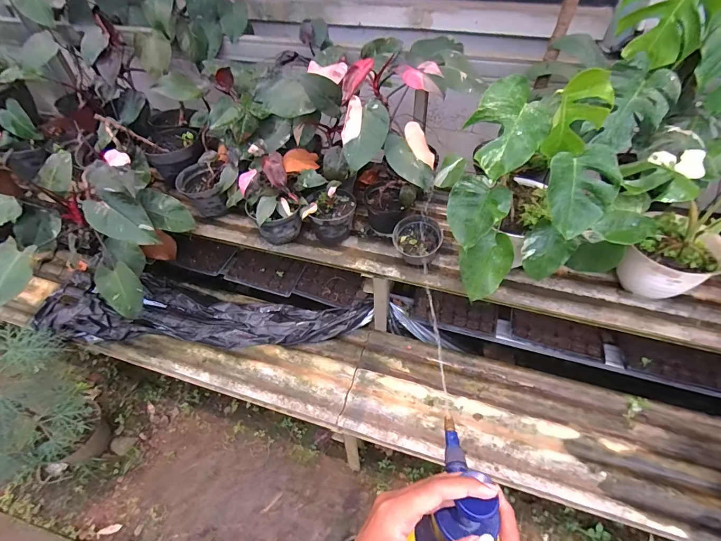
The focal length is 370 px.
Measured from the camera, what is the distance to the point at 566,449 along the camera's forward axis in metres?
0.99

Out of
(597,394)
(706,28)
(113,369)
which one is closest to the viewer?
(706,28)

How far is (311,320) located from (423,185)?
621 mm

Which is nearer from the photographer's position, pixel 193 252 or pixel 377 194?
pixel 377 194

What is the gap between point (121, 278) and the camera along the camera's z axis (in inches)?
46.56

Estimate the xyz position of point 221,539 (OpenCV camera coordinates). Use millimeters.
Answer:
(-462, 895, 1221)

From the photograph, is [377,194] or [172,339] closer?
[377,194]

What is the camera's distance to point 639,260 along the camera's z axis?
85.5 centimetres

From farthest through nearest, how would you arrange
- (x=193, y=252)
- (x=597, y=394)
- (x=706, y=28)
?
(x=193, y=252) → (x=597, y=394) → (x=706, y=28)

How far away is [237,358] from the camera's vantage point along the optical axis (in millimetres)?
1210

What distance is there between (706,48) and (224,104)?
1.21m

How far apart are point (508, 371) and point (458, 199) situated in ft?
2.08

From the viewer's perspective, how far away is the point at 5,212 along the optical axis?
103.6cm

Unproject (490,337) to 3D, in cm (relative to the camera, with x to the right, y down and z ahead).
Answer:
(42.3, 21.7, 118.9)

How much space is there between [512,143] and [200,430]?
1519 millimetres

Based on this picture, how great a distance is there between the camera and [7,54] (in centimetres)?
187.0

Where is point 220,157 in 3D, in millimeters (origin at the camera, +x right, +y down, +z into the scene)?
(-454, -367, 1185)

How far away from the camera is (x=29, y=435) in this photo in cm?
115.0

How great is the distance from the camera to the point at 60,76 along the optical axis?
59.27 inches

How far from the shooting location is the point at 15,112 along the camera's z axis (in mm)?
1394

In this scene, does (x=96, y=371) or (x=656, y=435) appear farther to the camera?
(x=96, y=371)

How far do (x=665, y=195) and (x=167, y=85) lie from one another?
49.33 inches

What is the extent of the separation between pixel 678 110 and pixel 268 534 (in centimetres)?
170.5
